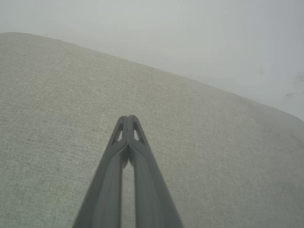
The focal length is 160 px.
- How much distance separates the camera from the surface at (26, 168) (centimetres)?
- approximately 15.3 cm
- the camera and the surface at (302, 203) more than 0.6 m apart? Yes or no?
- no
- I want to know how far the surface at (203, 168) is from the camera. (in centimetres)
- approximately 23.8 cm
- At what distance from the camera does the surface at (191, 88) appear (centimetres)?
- approximately 42.9 cm
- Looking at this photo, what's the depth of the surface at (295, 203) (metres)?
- approximately 0.259 m
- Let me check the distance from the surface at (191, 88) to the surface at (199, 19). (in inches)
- approximately 12.4 in
